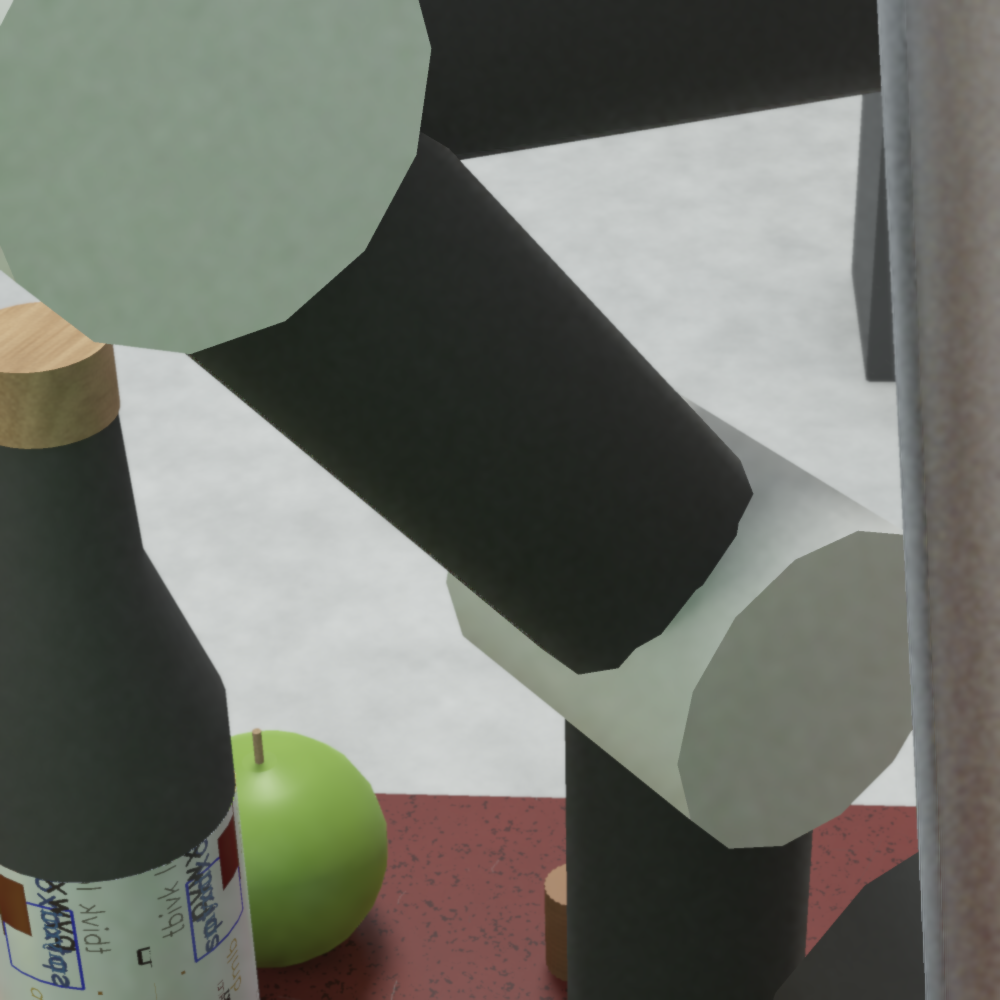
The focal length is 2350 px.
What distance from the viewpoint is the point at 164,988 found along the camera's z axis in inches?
20.59

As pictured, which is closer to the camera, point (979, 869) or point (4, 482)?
point (979, 869)

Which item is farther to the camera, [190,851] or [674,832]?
[190,851]

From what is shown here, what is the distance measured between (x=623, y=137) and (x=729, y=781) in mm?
2342

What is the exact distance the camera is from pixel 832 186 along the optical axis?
259.3cm

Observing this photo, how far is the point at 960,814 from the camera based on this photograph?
26.3 cm

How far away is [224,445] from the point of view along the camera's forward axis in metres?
2.151

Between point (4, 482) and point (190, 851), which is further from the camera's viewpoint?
point (190, 851)

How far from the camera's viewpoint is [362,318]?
1.134 feet

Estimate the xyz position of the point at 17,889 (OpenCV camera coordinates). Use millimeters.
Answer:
(-104, 84, 509)

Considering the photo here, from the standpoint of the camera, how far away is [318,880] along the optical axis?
61.2 centimetres

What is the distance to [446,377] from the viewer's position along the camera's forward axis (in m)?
0.360

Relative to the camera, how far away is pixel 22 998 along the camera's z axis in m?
0.529

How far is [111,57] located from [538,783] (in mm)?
1465

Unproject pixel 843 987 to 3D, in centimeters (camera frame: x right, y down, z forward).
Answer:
(5.0, 7.0, 34.0)

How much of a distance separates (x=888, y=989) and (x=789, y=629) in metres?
0.098

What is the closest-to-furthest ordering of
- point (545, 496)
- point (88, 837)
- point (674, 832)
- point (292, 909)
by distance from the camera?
point (545, 496), point (674, 832), point (88, 837), point (292, 909)

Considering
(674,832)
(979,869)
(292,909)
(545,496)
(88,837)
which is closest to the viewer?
(979,869)

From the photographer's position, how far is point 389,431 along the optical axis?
14.34 inches

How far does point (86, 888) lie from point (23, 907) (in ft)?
0.058

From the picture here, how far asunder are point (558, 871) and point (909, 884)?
0.299 m

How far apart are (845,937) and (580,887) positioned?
14.3 cm

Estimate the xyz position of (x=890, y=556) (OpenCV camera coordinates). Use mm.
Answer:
(71, 10, 428)
